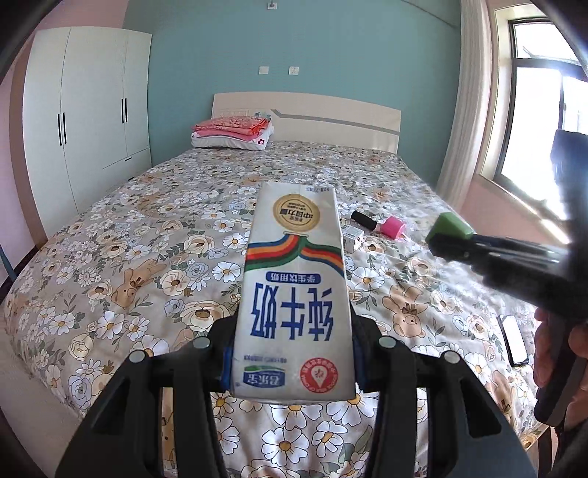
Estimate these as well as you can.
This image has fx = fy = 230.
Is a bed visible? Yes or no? Yes.
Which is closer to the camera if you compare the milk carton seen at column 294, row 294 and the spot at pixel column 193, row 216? The milk carton seen at column 294, row 294.
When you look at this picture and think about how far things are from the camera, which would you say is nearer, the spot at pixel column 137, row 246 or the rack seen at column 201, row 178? This photo doesn't show any rack.
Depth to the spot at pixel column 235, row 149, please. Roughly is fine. Approx. 5 ft.
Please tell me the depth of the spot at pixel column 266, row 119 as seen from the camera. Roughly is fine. Approx. 6 ft.
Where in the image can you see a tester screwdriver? The camera can't see the tester screwdriver from here.
